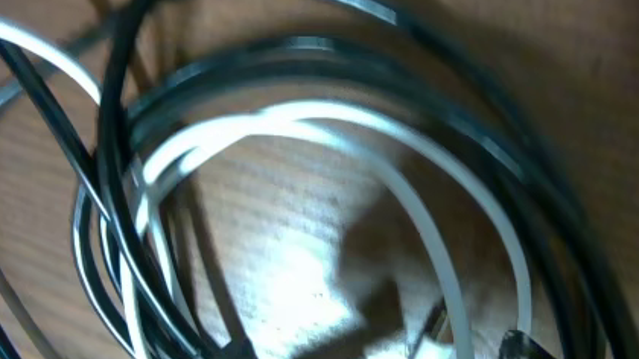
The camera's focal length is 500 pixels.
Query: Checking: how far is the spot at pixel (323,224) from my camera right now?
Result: The depth is 4.9 in.
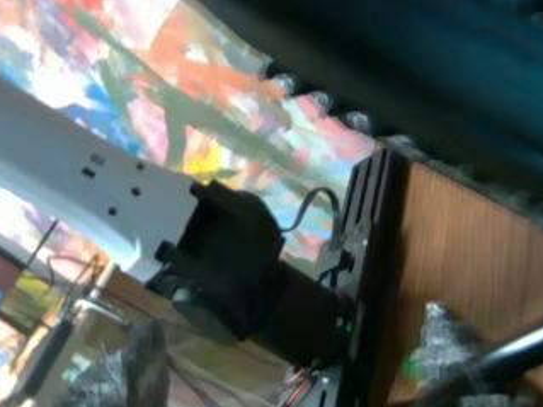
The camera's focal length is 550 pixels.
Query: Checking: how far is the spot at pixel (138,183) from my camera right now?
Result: The depth is 13.5 in.
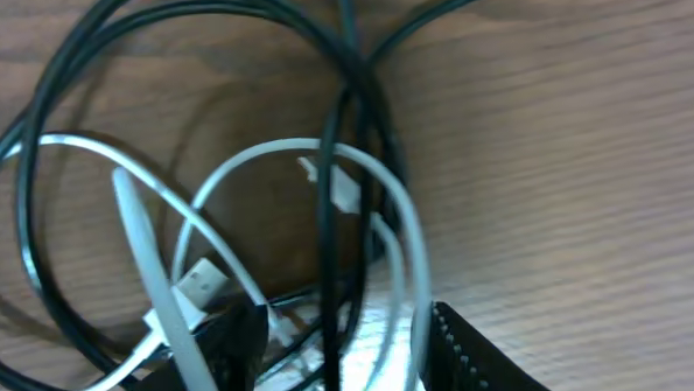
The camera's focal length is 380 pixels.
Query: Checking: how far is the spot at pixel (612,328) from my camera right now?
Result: The depth is 5.3 in.
